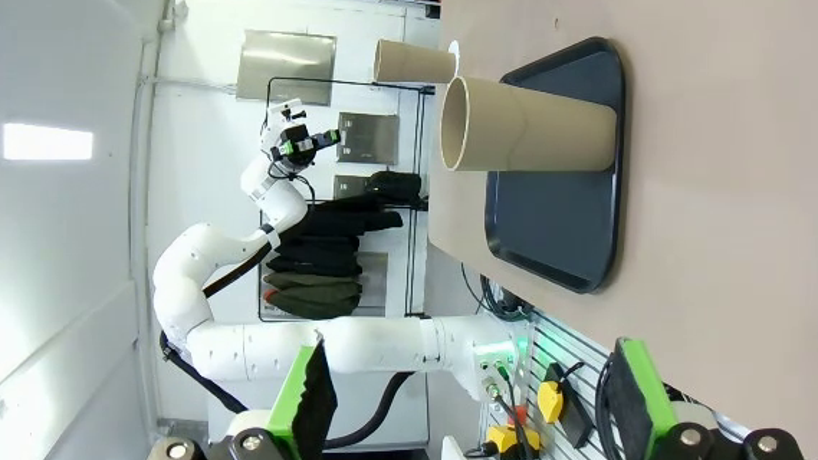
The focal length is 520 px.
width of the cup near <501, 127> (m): 0.072
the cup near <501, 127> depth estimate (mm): 432
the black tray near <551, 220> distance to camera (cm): 61.3
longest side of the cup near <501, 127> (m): 0.168
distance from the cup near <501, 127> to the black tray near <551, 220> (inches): 8.4
